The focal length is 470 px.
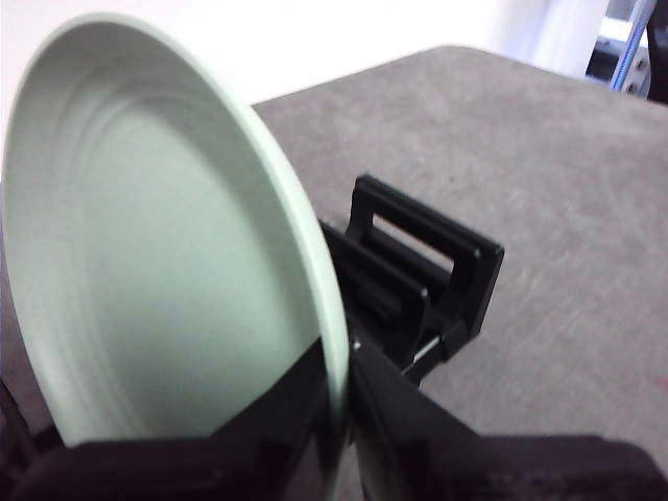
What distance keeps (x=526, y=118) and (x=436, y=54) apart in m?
0.258

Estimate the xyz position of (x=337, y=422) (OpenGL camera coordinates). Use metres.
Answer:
(-0.001, -0.038, -0.106)

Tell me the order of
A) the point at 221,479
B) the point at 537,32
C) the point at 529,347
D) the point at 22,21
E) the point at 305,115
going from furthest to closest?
the point at 537,32 > the point at 305,115 > the point at 22,21 > the point at 529,347 > the point at 221,479

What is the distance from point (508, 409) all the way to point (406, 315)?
0.087 m

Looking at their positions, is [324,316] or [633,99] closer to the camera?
[324,316]

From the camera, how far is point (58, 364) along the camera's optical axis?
0.200 meters

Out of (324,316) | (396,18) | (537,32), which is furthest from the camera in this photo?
(537,32)

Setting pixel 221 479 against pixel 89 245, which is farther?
pixel 89 245

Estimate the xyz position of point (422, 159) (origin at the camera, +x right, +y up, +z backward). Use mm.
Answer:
(89, 103, -528)

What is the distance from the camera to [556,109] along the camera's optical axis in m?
0.630

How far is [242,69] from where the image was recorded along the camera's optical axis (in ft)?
1.966

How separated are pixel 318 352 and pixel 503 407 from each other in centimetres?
21.7

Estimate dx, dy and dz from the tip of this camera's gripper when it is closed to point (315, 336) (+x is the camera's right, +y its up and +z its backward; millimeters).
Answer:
(-7, 2, -3)

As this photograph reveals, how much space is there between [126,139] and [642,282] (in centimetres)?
38.3

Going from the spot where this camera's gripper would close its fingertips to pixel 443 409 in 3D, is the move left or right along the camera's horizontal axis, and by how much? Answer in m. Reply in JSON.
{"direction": "right", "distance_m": 0.019}

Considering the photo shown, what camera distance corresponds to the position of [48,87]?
6.38 inches

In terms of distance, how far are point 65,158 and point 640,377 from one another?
34.4cm

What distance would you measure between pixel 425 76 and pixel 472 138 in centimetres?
20.4

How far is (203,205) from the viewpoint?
154mm

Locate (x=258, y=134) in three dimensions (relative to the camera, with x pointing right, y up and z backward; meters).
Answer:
(-0.018, 0.026, -0.103)

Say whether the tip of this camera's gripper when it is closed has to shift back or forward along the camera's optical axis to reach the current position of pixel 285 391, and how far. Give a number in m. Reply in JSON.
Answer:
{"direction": "back", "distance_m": 0.038}

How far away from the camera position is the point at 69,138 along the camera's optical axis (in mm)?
176

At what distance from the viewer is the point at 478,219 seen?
0.442 metres

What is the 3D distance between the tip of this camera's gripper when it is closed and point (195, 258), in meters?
0.061

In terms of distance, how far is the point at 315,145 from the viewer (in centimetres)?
55.0

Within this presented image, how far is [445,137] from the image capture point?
0.566 m

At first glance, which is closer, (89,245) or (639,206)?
(89,245)
